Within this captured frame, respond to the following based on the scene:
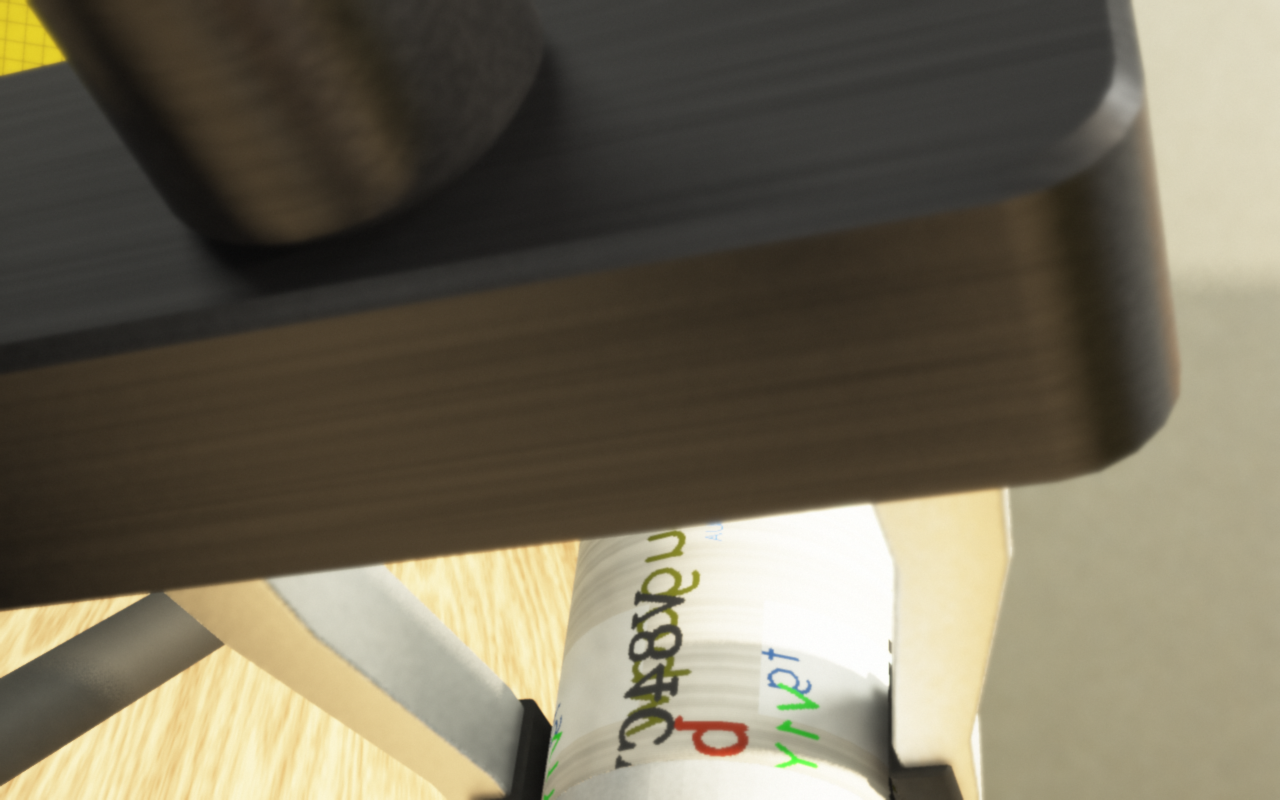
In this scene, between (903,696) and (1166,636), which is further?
(1166,636)

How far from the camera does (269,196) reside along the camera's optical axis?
155mm

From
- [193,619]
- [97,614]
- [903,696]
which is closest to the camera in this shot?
[903,696]

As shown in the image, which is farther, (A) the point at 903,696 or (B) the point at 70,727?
(B) the point at 70,727

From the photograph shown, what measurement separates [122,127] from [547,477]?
0.178 feet

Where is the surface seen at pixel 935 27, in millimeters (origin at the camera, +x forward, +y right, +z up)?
(155, 27, 35)

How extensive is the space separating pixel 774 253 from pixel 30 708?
298 mm

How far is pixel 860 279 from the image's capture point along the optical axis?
0.485 feet

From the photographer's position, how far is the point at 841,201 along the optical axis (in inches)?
5.65

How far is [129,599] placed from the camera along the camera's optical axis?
2.342ft

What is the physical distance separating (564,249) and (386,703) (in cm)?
11.6

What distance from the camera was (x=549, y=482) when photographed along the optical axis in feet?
0.570

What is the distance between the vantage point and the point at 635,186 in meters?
0.153

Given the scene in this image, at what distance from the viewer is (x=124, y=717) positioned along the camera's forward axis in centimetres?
60.8

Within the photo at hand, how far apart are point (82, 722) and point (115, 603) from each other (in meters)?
0.319

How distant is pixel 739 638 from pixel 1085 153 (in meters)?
0.132

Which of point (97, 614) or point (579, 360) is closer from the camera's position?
point (579, 360)

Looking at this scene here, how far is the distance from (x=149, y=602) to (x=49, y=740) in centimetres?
4.9

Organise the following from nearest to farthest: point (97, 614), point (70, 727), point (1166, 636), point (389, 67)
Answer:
point (389, 67) → point (70, 727) → point (97, 614) → point (1166, 636)

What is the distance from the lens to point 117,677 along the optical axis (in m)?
0.409

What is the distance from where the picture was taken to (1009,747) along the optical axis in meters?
2.451

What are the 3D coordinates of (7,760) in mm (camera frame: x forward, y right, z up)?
(380, -144, -82)

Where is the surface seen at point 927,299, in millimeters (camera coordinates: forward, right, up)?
(149, 26, 9)
